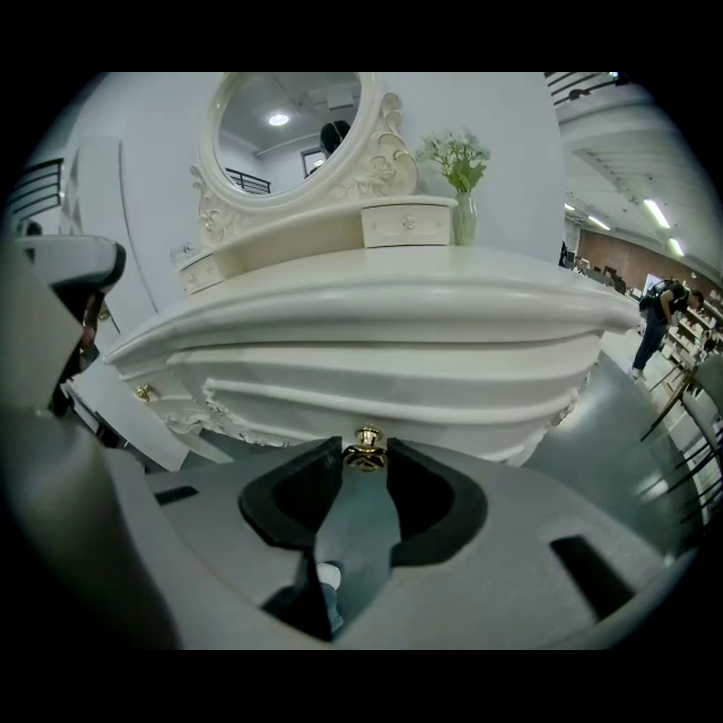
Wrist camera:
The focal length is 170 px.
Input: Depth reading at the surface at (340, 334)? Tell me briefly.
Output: 0.094 m from the camera.
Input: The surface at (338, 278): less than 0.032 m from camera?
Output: no
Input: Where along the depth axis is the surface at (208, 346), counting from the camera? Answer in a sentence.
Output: It's about 0.114 m away.
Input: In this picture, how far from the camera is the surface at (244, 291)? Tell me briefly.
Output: Close to 0.094 m.
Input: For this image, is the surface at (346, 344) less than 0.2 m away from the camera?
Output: yes
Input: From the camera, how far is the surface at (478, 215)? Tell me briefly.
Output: 0.304 m or so.
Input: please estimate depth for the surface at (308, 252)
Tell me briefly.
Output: Depth: 0.386 m.
